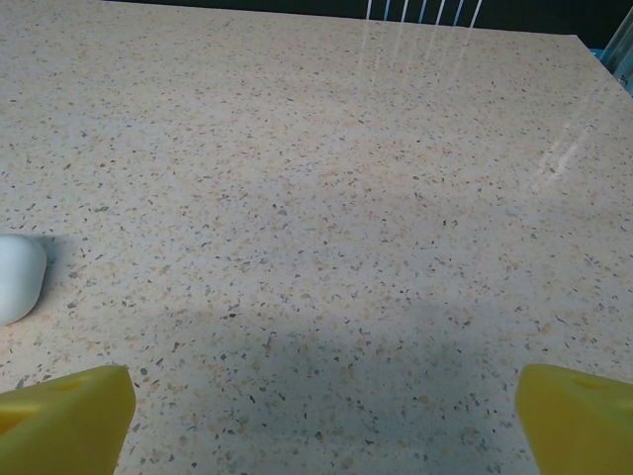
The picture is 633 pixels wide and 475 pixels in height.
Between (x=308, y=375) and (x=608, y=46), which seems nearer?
(x=308, y=375)

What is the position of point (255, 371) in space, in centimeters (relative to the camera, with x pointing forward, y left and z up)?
(16.5, 2.7, -5.6)

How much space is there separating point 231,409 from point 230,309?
4.5 centimetres

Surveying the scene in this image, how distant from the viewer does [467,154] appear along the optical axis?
267 millimetres

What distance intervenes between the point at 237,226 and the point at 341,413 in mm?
111

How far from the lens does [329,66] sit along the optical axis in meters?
0.332

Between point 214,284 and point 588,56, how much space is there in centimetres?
42.1

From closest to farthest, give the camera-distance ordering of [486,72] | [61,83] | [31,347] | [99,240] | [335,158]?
[31,347]
[99,240]
[335,158]
[61,83]
[486,72]

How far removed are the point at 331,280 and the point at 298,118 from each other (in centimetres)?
14.1

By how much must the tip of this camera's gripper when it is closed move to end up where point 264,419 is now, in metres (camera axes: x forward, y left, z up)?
(0.060, 0.023, -0.036)

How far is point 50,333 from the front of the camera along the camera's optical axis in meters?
0.169

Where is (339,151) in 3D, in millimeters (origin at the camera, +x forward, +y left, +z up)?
(261, -15, 60)

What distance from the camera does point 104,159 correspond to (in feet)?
0.792

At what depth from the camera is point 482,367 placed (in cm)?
17.2

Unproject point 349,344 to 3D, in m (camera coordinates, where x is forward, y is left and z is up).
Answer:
(0.175, -0.014, -0.047)

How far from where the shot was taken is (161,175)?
9.29 inches

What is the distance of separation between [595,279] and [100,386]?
0.233m

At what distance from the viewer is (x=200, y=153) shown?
251 millimetres

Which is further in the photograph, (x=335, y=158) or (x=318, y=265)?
(x=335, y=158)

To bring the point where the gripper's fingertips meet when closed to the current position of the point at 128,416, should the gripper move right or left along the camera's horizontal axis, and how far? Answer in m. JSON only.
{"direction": "left", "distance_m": 0.047}

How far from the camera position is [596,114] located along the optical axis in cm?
31.2

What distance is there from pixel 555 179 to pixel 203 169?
0.231m

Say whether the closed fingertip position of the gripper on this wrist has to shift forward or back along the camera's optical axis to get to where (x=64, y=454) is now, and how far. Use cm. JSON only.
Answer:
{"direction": "back", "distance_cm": 2.2}

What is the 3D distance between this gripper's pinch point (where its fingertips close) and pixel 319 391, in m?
0.074

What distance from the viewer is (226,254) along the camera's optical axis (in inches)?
7.96

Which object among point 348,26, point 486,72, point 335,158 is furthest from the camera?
point 348,26

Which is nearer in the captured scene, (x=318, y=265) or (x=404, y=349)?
(x=404, y=349)
